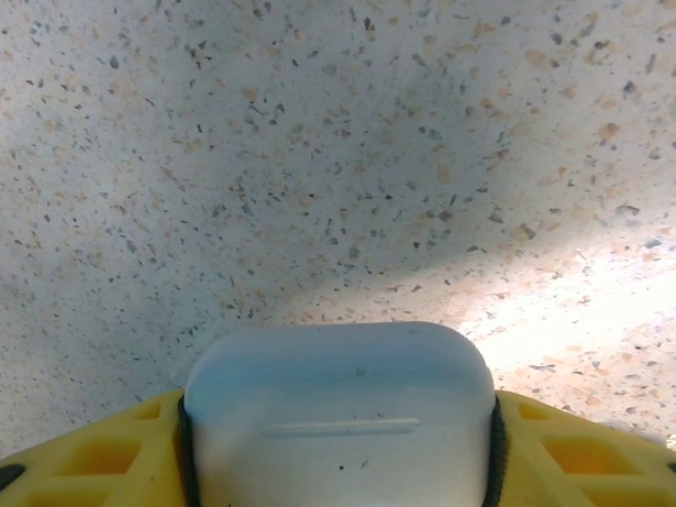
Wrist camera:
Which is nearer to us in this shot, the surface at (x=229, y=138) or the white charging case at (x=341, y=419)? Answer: the white charging case at (x=341, y=419)
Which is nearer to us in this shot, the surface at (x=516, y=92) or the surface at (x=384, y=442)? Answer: the surface at (x=384, y=442)
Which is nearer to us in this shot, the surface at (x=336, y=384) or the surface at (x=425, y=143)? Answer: the surface at (x=336, y=384)
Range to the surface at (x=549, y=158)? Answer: 101 mm
